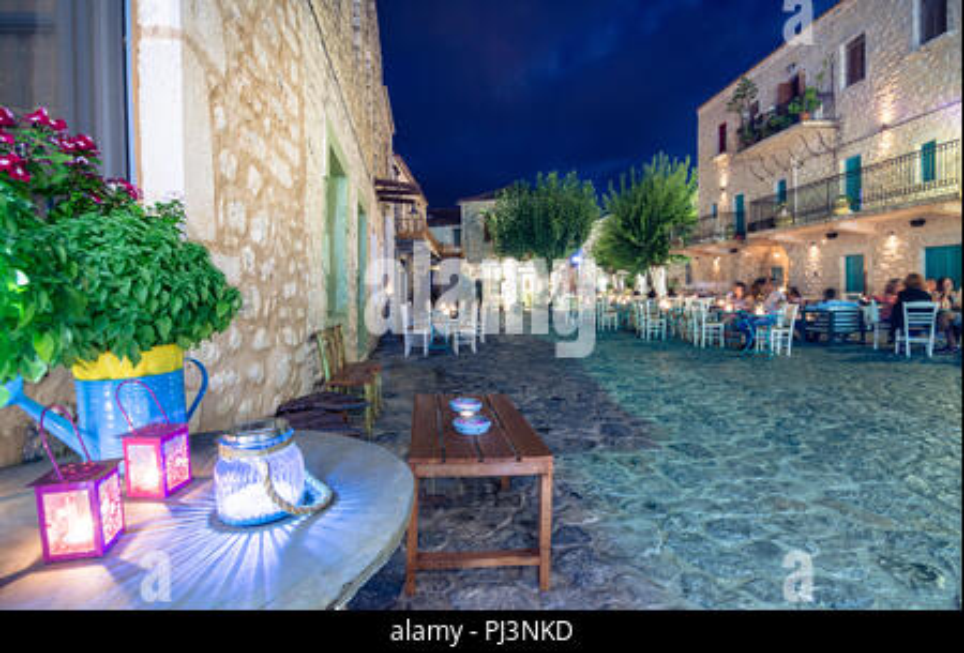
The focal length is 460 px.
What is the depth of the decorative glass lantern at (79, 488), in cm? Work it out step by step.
Opposite edges: (57, 405), (76, 559)
Physical size ≈ 26.6 cm
Apparent size = √((76 − 57)² + (559 − 405)²) = 155 px
Distance from the camera = focal length × physical size ÷ apparent size = 460 × 26.6 ÷ 155 = 78.9 cm
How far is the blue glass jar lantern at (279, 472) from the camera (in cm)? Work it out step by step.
Opposite edges: (212, 493), (333, 493)
Physical size ≈ 23.5 cm
Apparent size = 333 − 212 = 121 px
Distance from the camera = focal length × physical size ÷ apparent size = 460 × 23.5 ÷ 121 = 89.3 cm
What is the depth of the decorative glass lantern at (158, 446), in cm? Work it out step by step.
Opposite edges: (141, 380), (154, 499)
Physical size ≈ 26.6 cm
Apparent size = √((154 − 141)² + (499 − 380)²) = 120 px
Distance from the camera = focal length × physical size ÷ apparent size = 460 × 26.6 ÷ 120 = 102.0 cm
